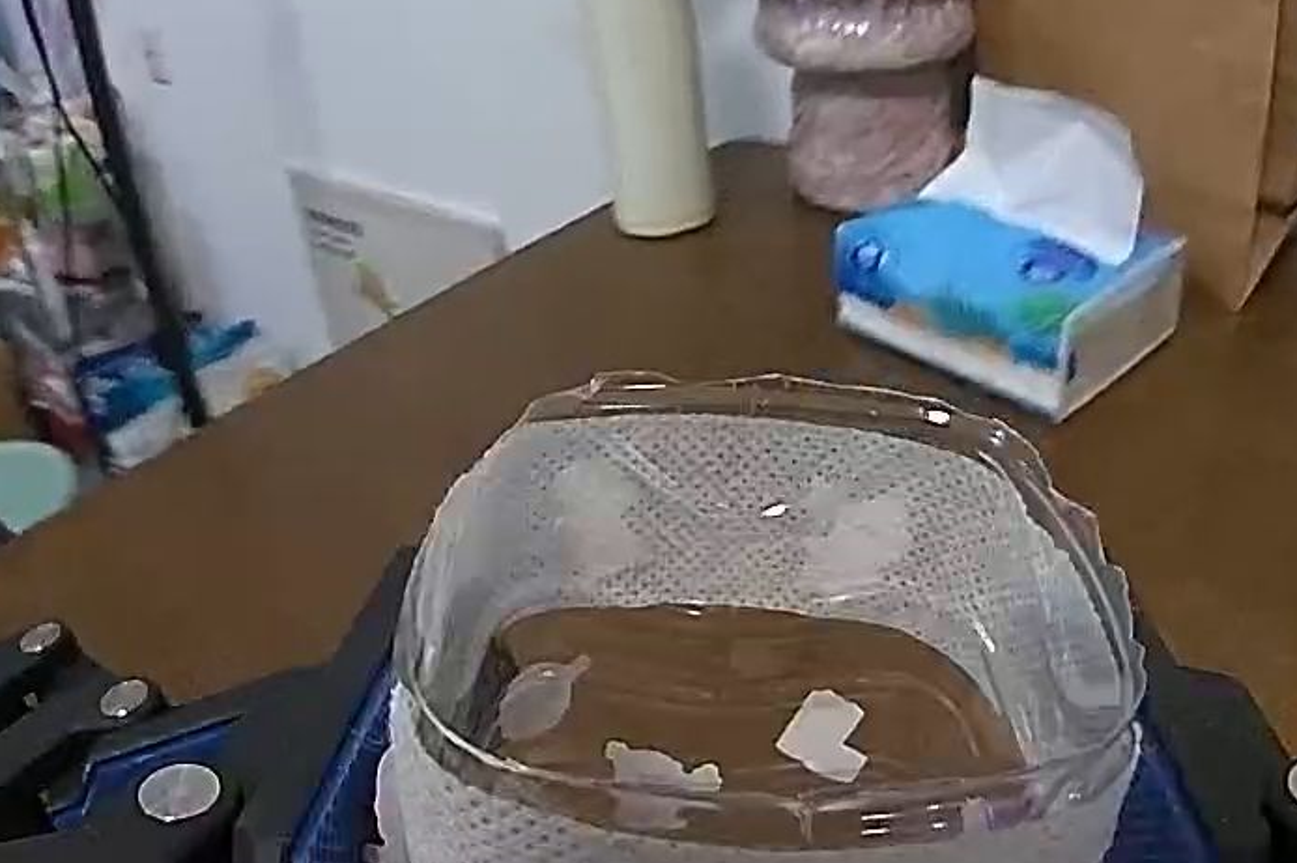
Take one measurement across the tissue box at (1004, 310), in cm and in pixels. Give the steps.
True size ≈ 15.6 cm
Opposite edges: (836, 285), (1166, 335)
Size in the image = √((1166 - 836)² + (335 - 285)²) = 334 px
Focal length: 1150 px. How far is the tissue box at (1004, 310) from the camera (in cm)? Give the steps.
Distance from the camera = focal length × true size / size in the image = 1150 × 15.6 / 334 = 53.7 cm
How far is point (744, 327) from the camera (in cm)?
57.3
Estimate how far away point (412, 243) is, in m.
1.24
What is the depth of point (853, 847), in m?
0.07
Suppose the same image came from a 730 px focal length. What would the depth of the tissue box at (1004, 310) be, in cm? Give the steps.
Distance from the camera = focal length × true size / size in the image = 730 × 15.6 / 334 = 34.1 cm
